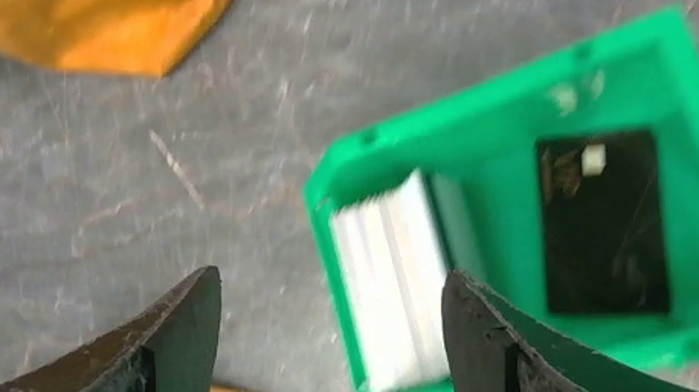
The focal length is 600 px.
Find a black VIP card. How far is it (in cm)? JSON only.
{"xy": [600, 179], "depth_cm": 28.5}
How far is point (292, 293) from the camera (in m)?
0.347
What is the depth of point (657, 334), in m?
0.262
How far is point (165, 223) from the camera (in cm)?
38.7
